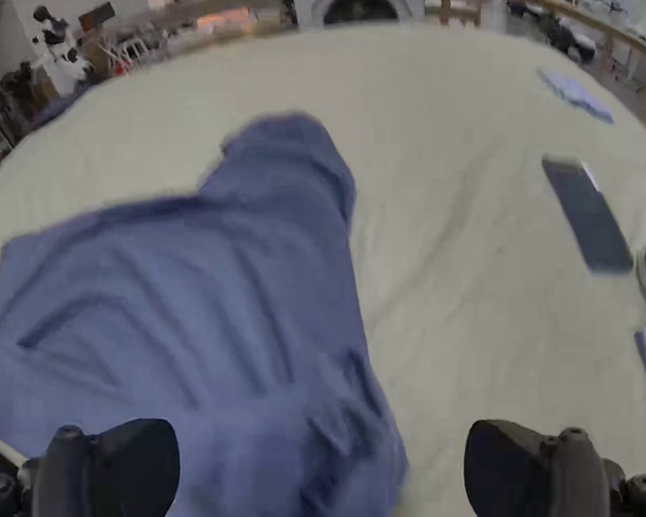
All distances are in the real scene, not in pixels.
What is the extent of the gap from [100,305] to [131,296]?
0.047m

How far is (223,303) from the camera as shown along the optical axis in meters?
0.257

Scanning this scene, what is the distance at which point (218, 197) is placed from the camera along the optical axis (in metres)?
0.324

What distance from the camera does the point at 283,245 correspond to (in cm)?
28.7

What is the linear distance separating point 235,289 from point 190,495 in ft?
0.592

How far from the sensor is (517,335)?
21.4 centimetres

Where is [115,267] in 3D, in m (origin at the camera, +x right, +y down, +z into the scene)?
(-0.240, 0.007, 0.298)

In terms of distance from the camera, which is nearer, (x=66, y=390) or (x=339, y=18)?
(x=66, y=390)

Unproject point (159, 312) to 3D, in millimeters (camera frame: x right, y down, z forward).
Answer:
(-156, 50, 257)

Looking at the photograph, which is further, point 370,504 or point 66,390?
point 66,390

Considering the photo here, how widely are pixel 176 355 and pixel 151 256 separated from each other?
4.86 inches

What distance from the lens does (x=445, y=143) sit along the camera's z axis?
14.10 inches

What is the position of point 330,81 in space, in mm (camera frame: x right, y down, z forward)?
(15, -323, 497)

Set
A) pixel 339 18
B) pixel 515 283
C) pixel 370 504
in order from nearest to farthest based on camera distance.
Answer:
pixel 370 504, pixel 515 283, pixel 339 18

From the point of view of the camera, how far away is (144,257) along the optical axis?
0.297m

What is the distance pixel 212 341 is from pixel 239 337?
2.5 centimetres

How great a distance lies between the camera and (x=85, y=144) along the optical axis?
1.734 feet

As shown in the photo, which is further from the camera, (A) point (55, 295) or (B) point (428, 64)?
(B) point (428, 64)

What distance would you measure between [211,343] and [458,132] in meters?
0.395

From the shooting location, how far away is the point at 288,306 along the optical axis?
251mm

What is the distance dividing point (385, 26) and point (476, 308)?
2.946 feet

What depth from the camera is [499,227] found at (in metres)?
0.274

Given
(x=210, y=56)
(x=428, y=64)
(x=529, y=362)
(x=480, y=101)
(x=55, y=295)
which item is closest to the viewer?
(x=529, y=362)
